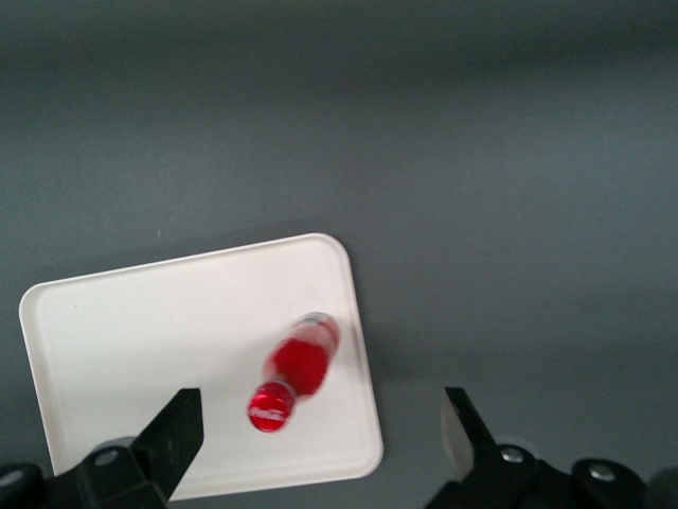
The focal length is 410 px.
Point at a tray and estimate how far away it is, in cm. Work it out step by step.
Pixel: (121, 338)
Edges: (40, 409), (364, 350)
Apparent size = √((364 - 40)² + (409 - 350)²) = 329 px
Physical size ≈ 34.0 cm
Distance from the camera = focal length · physical size / apparent size = 410 · 34.0 / 329 = 42.4 cm
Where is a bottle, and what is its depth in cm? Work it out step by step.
Pixel: (295, 368)
Edges: (270, 353), (316, 390)
Apparent size = √((316 - 270)² + (390 - 353)²) = 59 px
Physical size ≈ 4.2 cm
Distance from the camera = focal length · physical size / apparent size = 410 · 4.2 / 59 = 29.2 cm
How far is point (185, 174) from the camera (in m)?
0.390
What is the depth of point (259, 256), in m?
0.390
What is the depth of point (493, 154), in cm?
37.1
